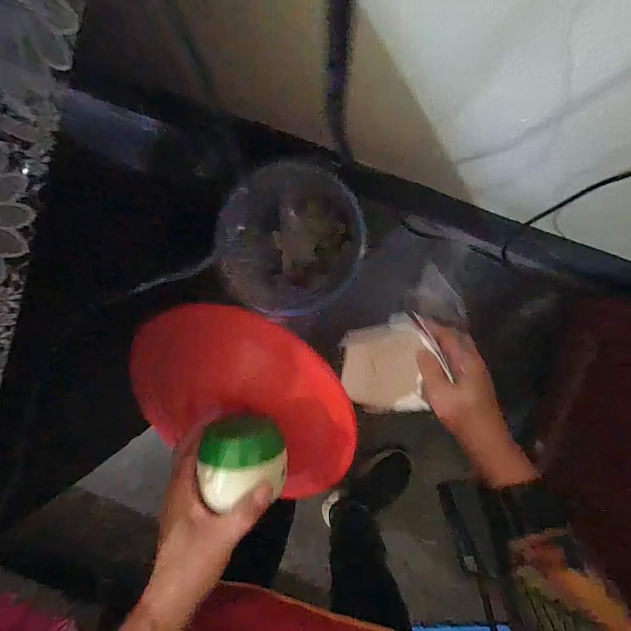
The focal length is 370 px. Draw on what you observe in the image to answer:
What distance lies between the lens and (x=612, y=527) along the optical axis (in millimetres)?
552

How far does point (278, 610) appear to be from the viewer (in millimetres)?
451

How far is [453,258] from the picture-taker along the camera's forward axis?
2.541 ft

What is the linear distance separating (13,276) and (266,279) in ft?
1.36

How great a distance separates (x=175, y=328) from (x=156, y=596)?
0.21m

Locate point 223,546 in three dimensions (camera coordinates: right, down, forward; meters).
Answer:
(-0.068, 0.173, 0.273)

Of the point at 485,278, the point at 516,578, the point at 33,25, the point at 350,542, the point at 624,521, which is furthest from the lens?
the point at 485,278

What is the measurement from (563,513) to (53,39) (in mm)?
843

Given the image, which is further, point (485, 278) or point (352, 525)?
point (485, 278)

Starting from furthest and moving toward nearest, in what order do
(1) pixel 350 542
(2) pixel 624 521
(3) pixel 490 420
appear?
1. (1) pixel 350 542
2. (2) pixel 624 521
3. (3) pixel 490 420

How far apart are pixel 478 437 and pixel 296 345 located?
18.2 cm

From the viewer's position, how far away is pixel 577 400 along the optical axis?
62.5 centimetres

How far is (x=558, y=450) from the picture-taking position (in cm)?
64.8

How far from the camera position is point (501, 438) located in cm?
32.6

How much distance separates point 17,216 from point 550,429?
795 millimetres

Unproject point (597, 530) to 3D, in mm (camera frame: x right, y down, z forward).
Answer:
(442, 337, 573)

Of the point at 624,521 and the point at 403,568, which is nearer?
the point at 624,521

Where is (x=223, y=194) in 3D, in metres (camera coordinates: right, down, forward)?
(-0.136, -0.181, 0.544)

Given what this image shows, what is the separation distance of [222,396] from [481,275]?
2.042 ft

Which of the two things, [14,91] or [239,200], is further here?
[239,200]

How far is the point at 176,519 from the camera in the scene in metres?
0.28

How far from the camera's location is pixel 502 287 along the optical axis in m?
0.74

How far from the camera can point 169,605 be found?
261 mm
